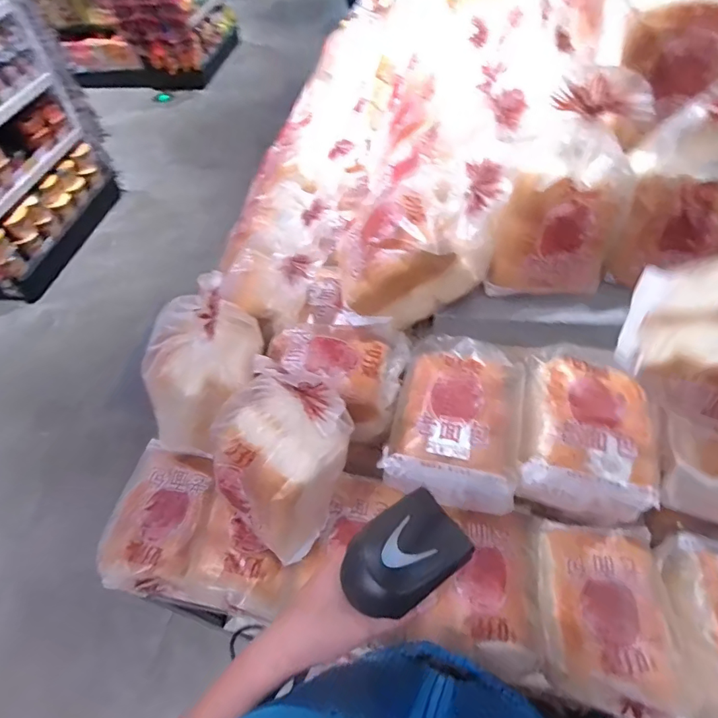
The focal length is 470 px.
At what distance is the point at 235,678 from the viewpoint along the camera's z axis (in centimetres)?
35.7

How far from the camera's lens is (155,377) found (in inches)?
20.59

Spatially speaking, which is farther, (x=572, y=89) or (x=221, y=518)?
(x=221, y=518)

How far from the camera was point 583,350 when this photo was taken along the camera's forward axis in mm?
615

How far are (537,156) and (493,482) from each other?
0.37 m

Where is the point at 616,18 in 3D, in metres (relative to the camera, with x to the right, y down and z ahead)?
(0.283, -0.375, 0.513)

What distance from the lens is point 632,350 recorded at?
409mm

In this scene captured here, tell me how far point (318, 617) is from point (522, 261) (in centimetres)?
45.4

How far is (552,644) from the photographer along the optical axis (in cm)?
52.4

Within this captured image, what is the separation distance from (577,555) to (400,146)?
61.9 cm

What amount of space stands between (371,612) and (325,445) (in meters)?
0.18

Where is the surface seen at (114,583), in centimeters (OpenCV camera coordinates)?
(-30.9, 28.3, 58.9)

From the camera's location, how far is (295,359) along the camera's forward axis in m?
0.62

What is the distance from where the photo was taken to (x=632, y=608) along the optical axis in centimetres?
52.8

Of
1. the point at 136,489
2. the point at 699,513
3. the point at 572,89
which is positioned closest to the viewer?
the point at 572,89

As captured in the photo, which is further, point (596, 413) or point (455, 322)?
point (455, 322)

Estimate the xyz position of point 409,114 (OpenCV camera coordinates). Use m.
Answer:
(0.078, -0.378, 0.720)

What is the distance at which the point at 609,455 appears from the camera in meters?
0.53

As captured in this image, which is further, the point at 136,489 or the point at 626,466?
the point at 136,489

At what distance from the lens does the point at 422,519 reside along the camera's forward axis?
0.37m

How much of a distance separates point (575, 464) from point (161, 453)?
55.8cm

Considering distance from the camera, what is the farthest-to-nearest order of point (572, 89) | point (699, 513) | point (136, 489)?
point (136, 489) → point (699, 513) → point (572, 89)

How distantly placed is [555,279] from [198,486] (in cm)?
55.4
